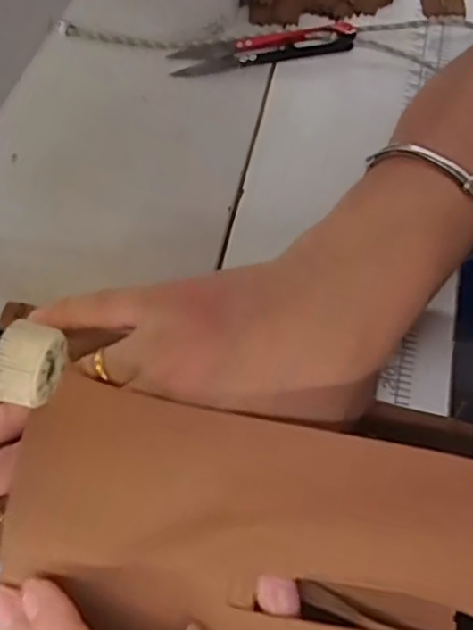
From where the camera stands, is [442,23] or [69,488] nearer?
[69,488]

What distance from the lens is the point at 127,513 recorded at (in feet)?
0.815

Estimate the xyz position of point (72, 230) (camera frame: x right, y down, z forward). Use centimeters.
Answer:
(-8.0, -4.2, 32.4)

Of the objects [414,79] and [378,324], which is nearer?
[378,324]

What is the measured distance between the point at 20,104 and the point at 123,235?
0.334 ft

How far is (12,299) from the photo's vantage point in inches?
12.17

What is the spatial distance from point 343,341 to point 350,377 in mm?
14

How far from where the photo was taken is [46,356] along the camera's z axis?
16.6 centimetres

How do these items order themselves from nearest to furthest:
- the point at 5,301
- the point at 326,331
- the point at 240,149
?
the point at 326,331 < the point at 5,301 < the point at 240,149

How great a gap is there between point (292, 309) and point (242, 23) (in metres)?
0.212

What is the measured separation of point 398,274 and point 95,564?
0.153 metres

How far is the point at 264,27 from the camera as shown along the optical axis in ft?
1.227

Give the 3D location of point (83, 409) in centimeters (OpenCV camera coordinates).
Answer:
(-5.5, 3.3, 24.7)

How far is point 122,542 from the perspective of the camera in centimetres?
25.2

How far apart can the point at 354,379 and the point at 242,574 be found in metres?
0.080

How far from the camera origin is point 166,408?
238mm

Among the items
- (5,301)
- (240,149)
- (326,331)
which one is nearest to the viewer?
(326,331)

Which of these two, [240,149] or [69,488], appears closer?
[69,488]

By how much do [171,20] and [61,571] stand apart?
0.905 ft

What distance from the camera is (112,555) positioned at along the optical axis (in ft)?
0.831

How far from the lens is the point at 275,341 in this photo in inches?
9.75

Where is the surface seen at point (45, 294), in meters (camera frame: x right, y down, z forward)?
(-0.088, -0.011, 0.309)

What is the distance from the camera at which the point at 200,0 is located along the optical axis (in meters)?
0.345
